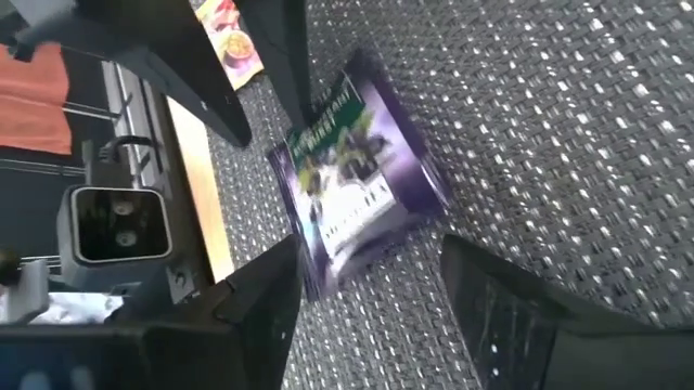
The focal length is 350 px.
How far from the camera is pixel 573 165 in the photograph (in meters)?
0.080

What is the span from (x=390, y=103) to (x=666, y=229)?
0.249 ft

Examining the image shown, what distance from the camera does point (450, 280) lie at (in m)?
0.095

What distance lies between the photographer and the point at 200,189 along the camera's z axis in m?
0.196

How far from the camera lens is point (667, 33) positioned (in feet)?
0.237

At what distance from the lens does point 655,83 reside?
2.84 inches

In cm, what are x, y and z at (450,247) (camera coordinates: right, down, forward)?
(2.9, 1.4, 9.6)

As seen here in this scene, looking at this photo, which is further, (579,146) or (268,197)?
(268,197)

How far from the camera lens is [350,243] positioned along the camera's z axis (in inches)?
4.56

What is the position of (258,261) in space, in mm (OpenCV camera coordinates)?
(-20, 16, 83)

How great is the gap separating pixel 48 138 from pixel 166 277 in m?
1.807

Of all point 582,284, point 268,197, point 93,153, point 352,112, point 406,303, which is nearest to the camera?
point 582,284

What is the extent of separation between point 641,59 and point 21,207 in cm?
199.2

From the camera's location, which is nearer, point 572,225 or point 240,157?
point 572,225

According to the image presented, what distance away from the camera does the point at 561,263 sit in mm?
79

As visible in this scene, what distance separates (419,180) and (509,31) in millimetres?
46

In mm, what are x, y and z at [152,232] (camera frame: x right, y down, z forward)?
(-102, 20, 186)

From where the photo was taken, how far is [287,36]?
0.112 m

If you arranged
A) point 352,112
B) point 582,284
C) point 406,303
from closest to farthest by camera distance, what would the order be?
1. point 582,284
2. point 406,303
3. point 352,112

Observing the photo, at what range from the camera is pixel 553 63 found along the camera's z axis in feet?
0.280

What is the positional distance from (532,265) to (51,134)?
1.981 m

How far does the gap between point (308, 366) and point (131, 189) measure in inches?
5.49

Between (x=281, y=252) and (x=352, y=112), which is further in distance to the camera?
(x=352, y=112)
